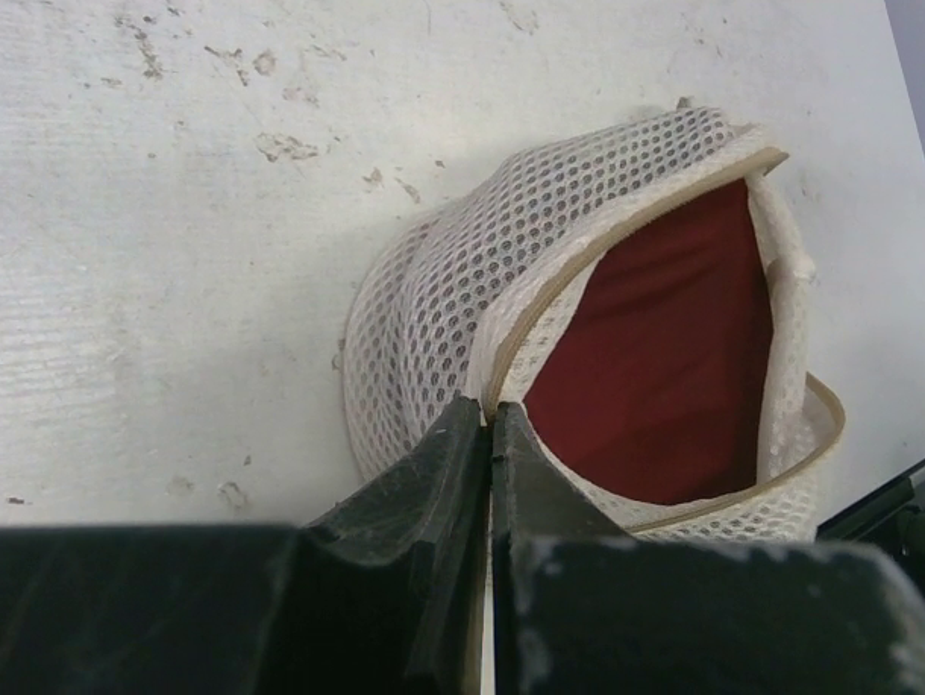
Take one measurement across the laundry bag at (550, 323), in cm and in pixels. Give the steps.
True size ≈ 16.4 cm
Edges: (349, 323), (804, 323)
Size in pixels = 804 − 349 = 455 px
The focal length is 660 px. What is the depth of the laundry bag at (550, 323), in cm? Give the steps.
Depth = focal length × true size ÷ size in pixels = 660 × 16.4 ÷ 455 = 23.8 cm
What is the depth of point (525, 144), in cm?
31.0
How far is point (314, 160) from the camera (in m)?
0.243
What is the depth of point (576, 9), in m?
0.350
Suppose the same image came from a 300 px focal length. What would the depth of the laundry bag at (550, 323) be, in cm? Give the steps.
Depth = focal length × true size ÷ size in pixels = 300 × 16.4 ÷ 455 = 10.8 cm
